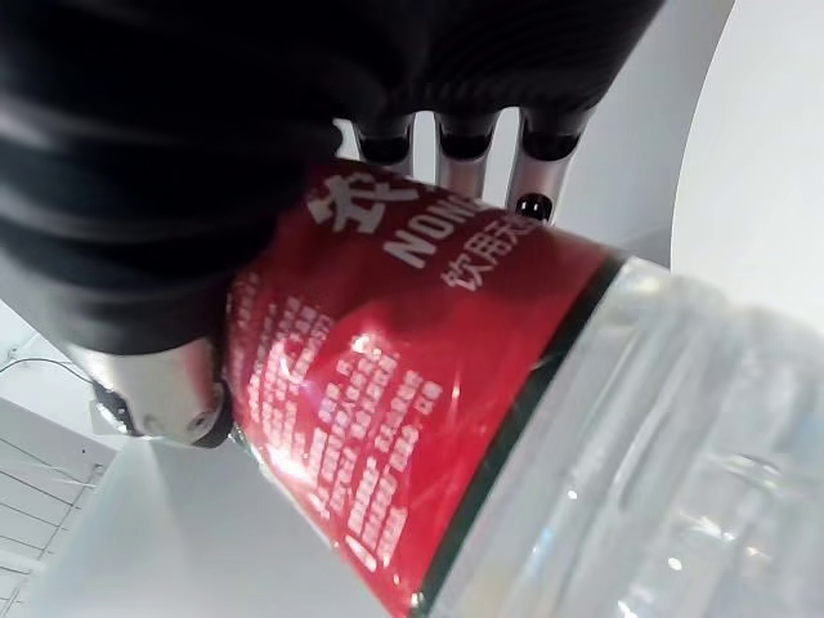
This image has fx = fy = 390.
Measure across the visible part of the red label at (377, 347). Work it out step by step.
Real span ≈ 6.6 cm
Endpoints: (295, 499), (459, 197)
Span in pixels = √((459 - 295)² + (499 - 197)²) = 344 px
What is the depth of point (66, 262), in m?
0.050
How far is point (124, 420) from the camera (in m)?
0.081
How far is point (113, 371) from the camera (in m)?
0.068
